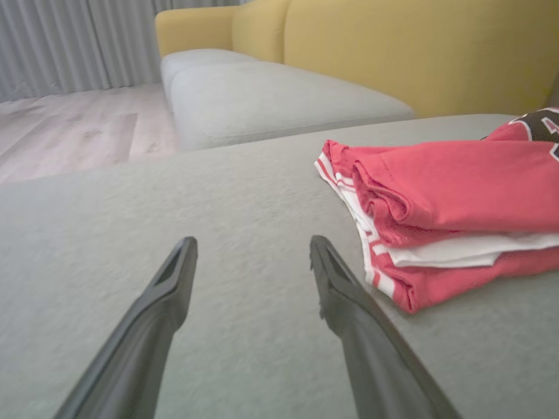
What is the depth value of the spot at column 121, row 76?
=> The spot at column 121, row 76 sits about 3045 millimeters away.
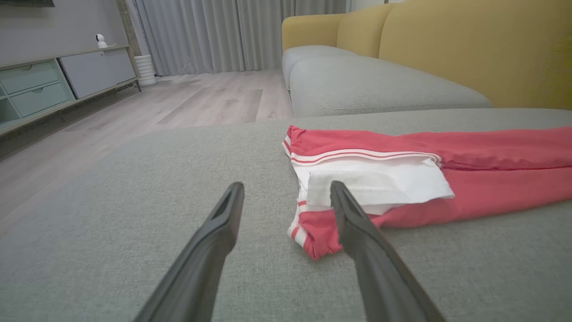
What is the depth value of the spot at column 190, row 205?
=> The spot at column 190, row 205 sits about 225 millimeters away.
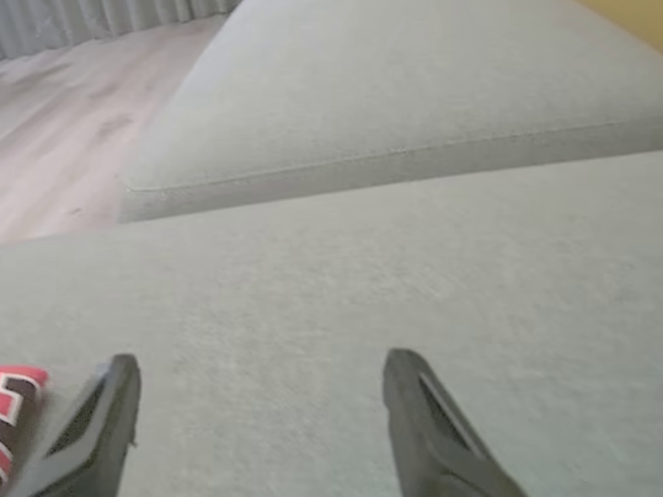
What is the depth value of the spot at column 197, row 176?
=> The spot at column 197, row 176 sits about 551 millimeters away.
